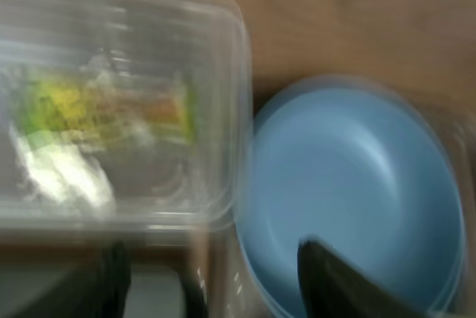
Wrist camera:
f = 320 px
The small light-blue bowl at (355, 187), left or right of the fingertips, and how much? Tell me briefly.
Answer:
About 138 mm right, I think.
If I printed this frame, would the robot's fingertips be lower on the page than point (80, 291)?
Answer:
No.
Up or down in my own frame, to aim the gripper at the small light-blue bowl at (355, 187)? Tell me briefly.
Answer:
It's down.
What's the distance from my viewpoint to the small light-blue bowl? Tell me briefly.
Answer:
Roughly 301 mm from the viewpoint.
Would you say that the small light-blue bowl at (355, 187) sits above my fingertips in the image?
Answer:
Yes.
